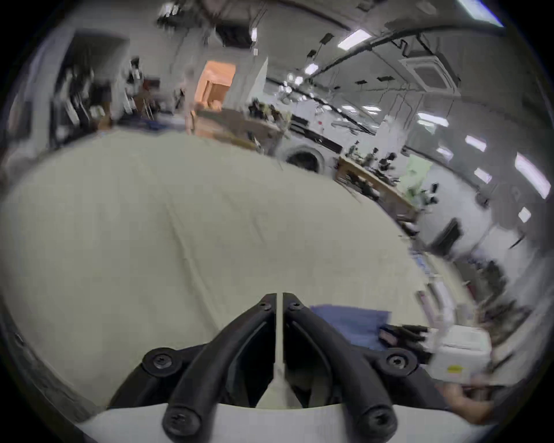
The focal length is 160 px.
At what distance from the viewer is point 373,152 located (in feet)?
15.219

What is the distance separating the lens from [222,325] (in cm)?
16.8

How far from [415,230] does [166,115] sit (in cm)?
623.3

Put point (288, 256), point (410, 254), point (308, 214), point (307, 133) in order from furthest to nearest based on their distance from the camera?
1. point (307, 133)
2. point (410, 254)
3. point (308, 214)
4. point (288, 256)

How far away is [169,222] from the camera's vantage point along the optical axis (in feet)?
0.840

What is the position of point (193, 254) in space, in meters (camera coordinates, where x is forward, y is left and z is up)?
(0.232, 0.131, -0.051)

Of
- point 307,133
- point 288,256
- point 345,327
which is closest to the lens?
point 345,327

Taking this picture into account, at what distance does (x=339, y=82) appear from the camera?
5.695m

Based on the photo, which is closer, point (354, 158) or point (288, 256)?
point (288, 256)

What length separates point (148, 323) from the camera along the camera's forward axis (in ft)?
0.412

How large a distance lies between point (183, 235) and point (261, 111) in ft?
9.041

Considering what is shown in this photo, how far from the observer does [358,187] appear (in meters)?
4.285

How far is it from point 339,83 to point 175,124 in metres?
7.635

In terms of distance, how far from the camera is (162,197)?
0.960ft

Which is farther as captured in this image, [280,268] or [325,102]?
[325,102]

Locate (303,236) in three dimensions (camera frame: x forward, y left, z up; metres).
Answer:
(0.399, -0.066, -0.037)

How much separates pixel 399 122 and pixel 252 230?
7.651 meters

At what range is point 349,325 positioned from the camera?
225 millimetres

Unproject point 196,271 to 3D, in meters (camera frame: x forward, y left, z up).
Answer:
(0.213, 0.117, -0.071)

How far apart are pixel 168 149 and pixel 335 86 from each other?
344.48 inches

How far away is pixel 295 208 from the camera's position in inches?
19.79

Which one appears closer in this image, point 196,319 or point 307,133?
point 196,319

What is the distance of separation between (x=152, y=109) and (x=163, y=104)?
43.8cm
